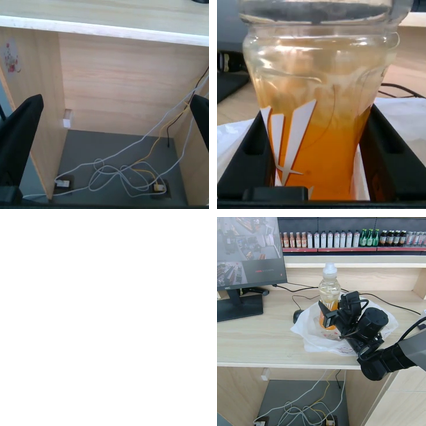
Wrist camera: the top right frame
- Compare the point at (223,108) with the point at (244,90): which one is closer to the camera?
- the point at (223,108)
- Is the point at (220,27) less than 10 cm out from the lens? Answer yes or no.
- no
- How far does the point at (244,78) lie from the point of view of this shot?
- about 45.0 cm
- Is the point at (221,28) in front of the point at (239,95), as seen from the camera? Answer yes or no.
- yes
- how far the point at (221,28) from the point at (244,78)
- about 19.3 cm
